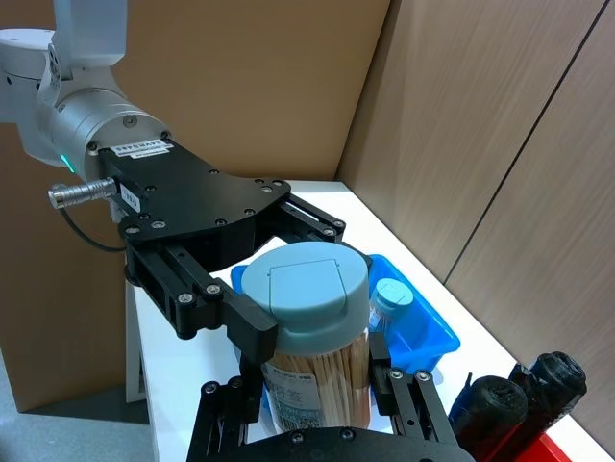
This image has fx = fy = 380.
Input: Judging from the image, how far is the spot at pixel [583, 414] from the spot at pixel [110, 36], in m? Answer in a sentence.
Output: The vector from the spot at pixel [583, 414] to the spot at pixel [110, 36] has a length of 0.642 metres.
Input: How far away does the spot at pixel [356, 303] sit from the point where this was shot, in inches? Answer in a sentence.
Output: Relative to the camera, the spot at pixel [356, 303] sits at a depth of 5.0 inches.
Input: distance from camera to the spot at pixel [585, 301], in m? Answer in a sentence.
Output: Along the camera's viewing axis, the spot at pixel [585, 301] is 0.474 metres out.
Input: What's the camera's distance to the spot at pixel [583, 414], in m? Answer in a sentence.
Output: Relative to the camera, the spot at pixel [583, 414] sits at a depth of 0.483 metres.
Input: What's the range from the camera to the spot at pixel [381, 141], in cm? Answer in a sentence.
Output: Seen from the camera, the spot at pixel [381, 141] lies at a depth of 79.3 centimetres.
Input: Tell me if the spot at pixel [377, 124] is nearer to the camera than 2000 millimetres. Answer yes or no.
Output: Yes
